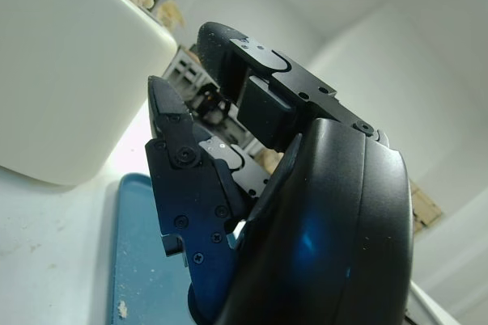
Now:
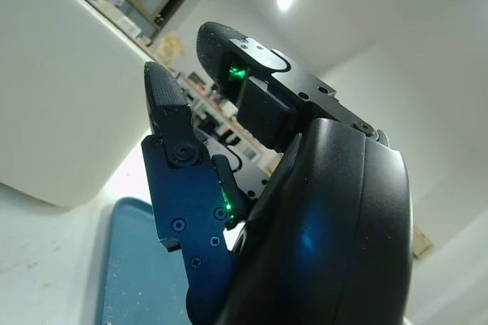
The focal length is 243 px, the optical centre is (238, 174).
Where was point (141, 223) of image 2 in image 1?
[149, 199]
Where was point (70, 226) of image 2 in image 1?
[74, 205]
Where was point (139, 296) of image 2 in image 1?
[152, 273]
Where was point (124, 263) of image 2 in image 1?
[133, 241]
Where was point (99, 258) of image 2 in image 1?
[107, 236]
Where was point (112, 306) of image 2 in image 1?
[124, 285]
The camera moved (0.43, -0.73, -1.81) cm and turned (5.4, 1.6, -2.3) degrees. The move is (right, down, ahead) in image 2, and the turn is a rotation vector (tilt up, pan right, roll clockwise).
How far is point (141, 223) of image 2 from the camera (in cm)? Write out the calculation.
Same point in image 1: (149, 199)
Lens distortion: small
With the camera's turn undone = (149, 199) rotated by (-5.4, -1.6, 2.3) degrees = (139, 219)
Disparity in y = 219 − 223 = -4 px, too small to triangulate
Depth by eye ≈ 26.8 cm
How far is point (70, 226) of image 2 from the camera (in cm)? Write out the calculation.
Same point in image 1: (74, 205)
Lens distortion: small
With the camera's turn undone = (74, 205) rotated by (-5.4, -1.6, 2.3) degrees = (60, 222)
Disparity in x = 60 − 70 = -10 px
Pixels from centre = 60 − 238 = -178 px
Depth = (focal length × move right − pixels from centre × move ahead) / disparity = (243 × 0.43 − (-178) × (-1.81)) / (-10) = (104.49 − 322.18) / (-10) = -217.69 / (-10) = 21.8 cm
